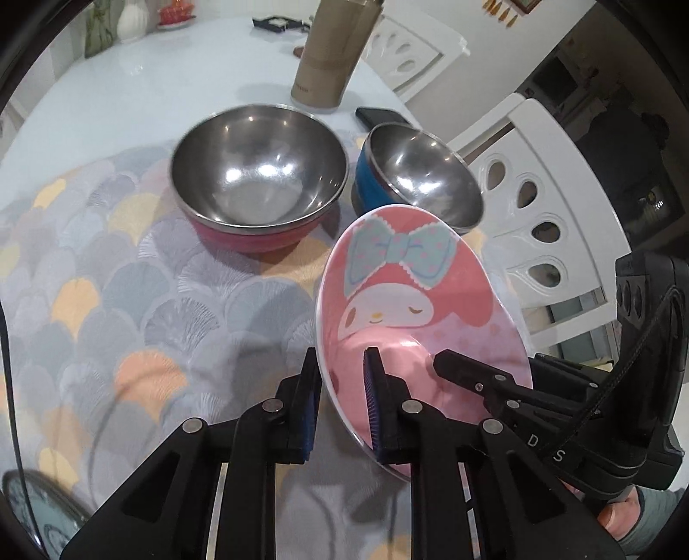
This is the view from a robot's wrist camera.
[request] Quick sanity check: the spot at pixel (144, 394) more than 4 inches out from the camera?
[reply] Yep
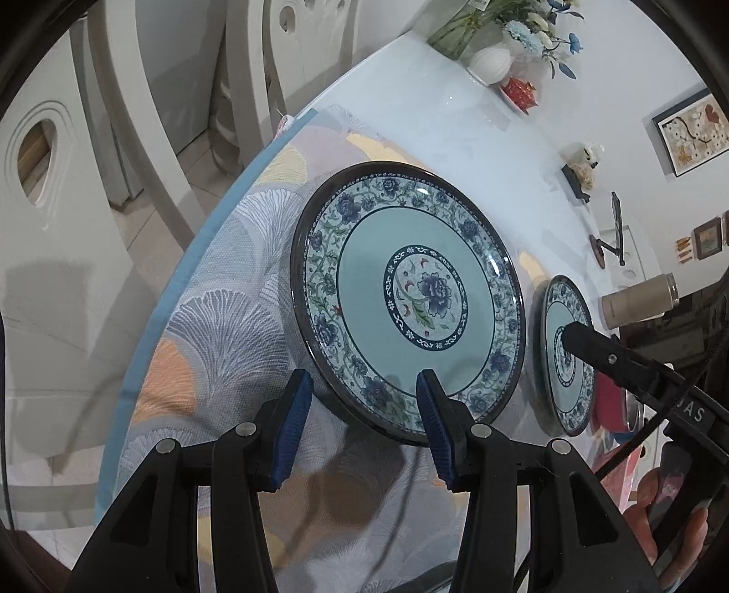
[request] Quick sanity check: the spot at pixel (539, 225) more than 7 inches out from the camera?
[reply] Yep
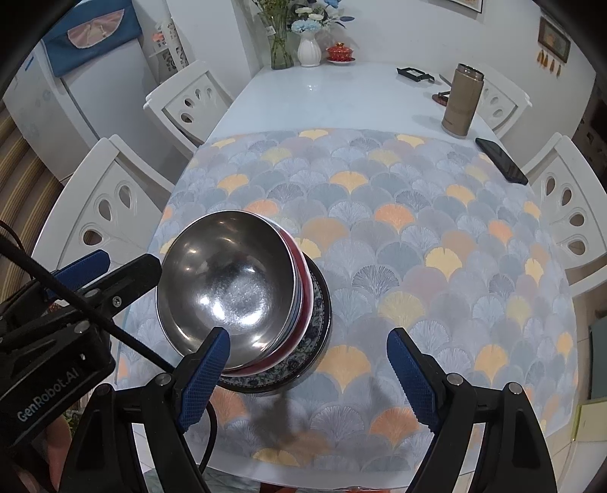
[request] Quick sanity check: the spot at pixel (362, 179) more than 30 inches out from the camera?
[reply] Nope
